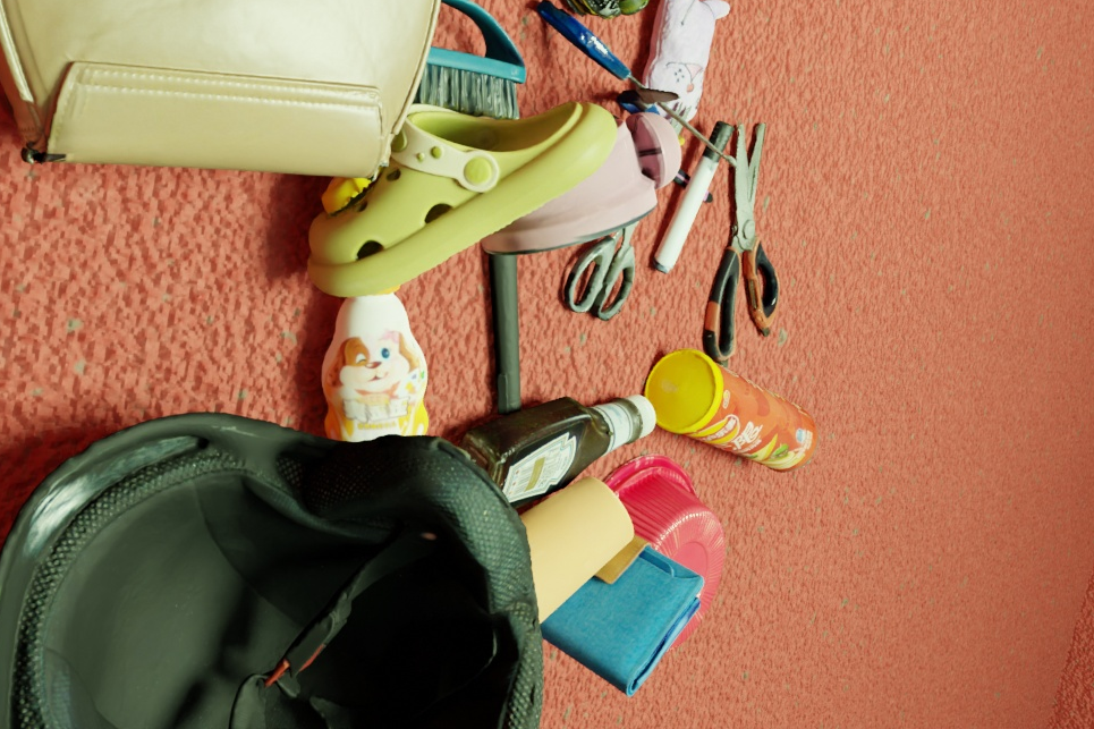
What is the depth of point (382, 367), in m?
0.594
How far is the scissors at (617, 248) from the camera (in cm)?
77.9
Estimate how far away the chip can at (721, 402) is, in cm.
94.1
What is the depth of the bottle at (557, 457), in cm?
78.1
